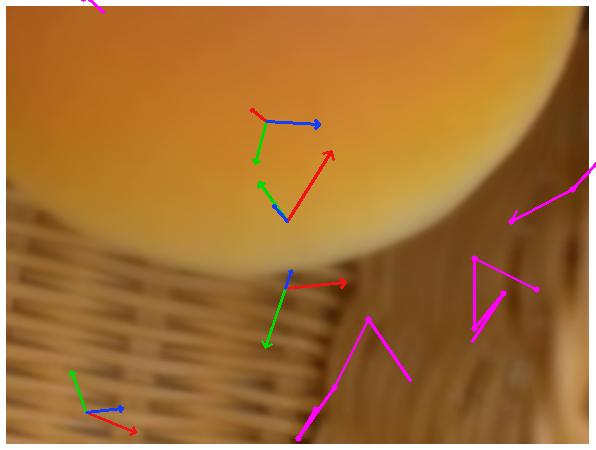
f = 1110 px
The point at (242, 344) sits 0.197 m from the camera.
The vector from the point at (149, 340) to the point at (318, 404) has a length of 0.032 m.
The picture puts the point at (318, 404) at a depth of 0.199 m.
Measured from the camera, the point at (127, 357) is 0.194 m away.
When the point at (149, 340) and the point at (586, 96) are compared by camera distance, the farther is the point at (149, 340).
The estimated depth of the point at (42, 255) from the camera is 0.192 m.
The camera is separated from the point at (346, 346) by 0.195 m.
